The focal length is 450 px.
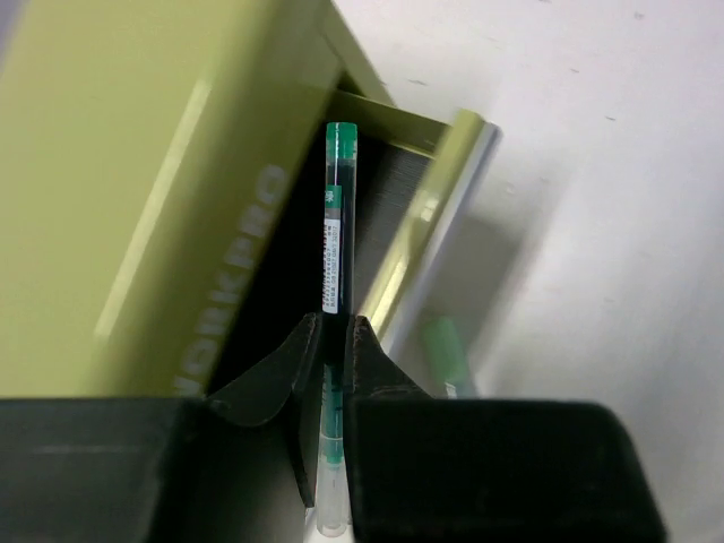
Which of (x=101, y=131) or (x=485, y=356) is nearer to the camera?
(x=101, y=131)

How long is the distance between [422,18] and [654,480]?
368mm

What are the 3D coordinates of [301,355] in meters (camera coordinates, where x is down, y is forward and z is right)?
(0.019, 0.104, -0.012)

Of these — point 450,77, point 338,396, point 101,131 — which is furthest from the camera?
point 450,77

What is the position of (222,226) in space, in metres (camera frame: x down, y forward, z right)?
(-0.020, 0.184, -0.054)

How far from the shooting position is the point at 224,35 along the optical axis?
15.9 cm

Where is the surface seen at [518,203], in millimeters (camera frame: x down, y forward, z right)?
(-51, 313, 117)

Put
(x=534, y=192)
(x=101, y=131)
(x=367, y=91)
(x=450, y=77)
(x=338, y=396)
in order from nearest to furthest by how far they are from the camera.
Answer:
(x=338, y=396) → (x=101, y=131) → (x=367, y=91) → (x=534, y=192) → (x=450, y=77)

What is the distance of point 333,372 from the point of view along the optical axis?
13.3 cm

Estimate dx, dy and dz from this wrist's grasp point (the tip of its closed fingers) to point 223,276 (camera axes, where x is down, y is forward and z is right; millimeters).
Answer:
(-16, 47, -52)

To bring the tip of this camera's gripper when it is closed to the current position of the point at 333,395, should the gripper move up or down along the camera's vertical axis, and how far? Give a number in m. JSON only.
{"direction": "down", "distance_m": 0.019}

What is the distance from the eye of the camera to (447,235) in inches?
7.74

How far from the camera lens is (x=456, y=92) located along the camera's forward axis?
1.119ft

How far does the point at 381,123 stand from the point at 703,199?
0.678 ft

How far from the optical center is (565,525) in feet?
0.092

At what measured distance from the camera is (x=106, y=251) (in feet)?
0.559

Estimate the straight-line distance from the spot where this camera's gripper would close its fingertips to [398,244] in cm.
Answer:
6.0

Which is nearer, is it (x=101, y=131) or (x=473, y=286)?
(x=101, y=131)

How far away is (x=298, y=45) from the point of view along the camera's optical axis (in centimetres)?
18.1

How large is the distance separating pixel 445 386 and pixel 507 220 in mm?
124

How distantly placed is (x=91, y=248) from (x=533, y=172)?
276 mm

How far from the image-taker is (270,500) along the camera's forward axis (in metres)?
0.062

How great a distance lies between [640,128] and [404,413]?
33.5 cm

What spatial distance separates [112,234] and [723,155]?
0.342 meters

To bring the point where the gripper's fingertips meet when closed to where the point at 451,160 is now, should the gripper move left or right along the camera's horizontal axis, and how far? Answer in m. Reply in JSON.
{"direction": "right", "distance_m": 0.048}

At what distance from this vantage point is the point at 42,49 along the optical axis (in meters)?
0.198
